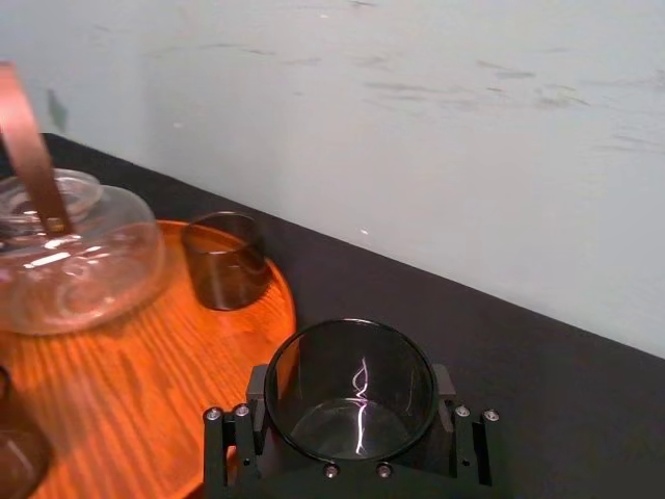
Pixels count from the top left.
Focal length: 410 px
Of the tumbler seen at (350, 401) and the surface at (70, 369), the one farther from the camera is the surface at (70, 369).
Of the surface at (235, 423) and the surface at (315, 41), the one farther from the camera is the surface at (315, 41).
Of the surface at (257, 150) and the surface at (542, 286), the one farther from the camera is the surface at (257, 150).
